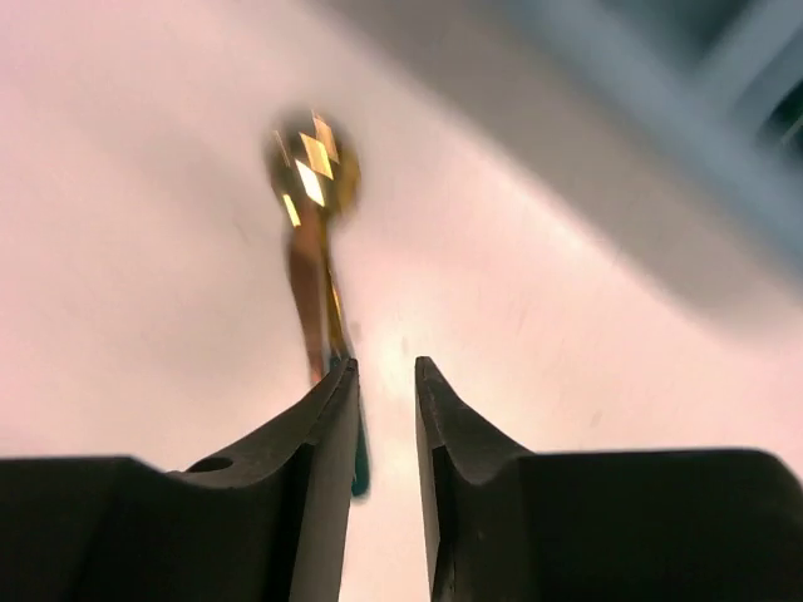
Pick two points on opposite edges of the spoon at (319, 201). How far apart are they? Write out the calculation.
Actual size ≈ 11.3 cm
Edge pixels: (303, 113), (349, 357)
Size in pixels = sqrt((349 - 303)^2 + (357 - 113)^2) = 248 px
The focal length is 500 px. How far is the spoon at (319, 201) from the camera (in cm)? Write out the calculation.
Depth = focal length * actual size / size in pixels = 500 * 11.3 / 248 = 22.8 cm
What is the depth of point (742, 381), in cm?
24.8
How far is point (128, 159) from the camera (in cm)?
21.8
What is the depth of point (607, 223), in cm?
22.6
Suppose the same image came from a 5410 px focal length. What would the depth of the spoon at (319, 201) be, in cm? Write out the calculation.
Depth = focal length * actual size / size in pixels = 5410 * 11.3 / 248 = 246.5 cm
